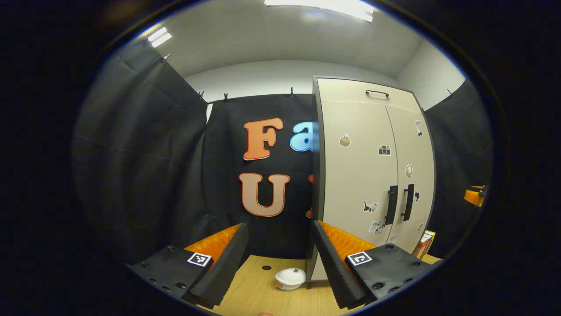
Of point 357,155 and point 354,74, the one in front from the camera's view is point 357,155.
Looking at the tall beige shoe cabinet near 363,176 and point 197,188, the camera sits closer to the tall beige shoe cabinet near 363,176.
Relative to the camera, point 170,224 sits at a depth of 52.0 cm.
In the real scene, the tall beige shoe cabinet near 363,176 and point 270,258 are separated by 88.6 cm, point to point.
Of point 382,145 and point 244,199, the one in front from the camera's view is point 382,145.
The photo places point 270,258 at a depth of 76.9 cm.
